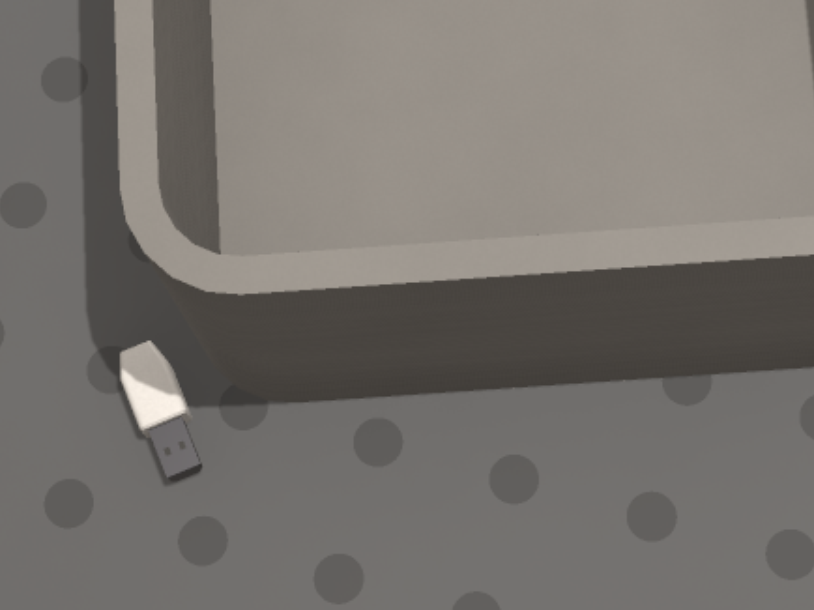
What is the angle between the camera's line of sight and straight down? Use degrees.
13
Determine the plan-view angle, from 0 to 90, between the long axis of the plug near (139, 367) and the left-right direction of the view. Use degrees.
68
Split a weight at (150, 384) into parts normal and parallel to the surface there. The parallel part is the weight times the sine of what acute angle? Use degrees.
0
